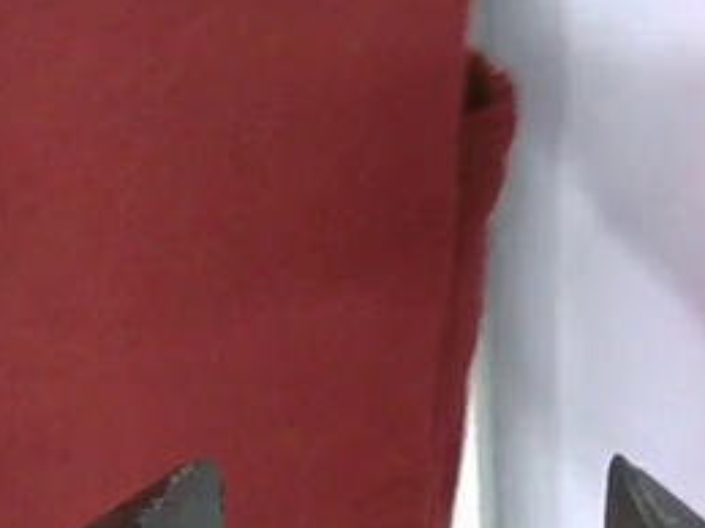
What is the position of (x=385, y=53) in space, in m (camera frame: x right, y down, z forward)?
(0.006, -0.038, 0.200)

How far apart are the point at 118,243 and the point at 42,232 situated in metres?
0.013

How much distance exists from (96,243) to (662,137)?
0.103 metres

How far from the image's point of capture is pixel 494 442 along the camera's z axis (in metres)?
0.258

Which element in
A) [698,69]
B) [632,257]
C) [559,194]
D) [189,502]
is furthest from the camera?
[559,194]

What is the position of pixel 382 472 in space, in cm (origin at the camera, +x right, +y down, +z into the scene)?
(0.6, 4.4, 22.4)

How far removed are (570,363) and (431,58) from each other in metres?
0.078

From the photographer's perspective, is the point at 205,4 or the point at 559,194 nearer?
the point at 205,4

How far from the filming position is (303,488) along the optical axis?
22.0cm

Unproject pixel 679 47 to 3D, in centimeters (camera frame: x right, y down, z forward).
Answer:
(5.7, -3.8, 18.6)

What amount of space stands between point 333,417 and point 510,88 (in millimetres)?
75

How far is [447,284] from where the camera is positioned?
0.701 feet

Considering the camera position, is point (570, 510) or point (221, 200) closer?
point (221, 200)

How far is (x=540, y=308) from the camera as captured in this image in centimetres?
24.3

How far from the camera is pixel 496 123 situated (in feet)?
0.703

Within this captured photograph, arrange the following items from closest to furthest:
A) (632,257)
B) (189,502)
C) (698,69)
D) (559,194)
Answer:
(189,502) < (698,69) < (632,257) < (559,194)

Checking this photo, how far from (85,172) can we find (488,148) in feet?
0.254

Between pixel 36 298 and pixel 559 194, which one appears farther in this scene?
pixel 559 194

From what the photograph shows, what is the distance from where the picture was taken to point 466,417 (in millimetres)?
228

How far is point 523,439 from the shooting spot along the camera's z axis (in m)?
0.254

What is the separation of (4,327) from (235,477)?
0.173ft

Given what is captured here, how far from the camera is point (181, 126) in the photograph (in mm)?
194

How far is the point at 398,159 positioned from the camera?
0.667 ft
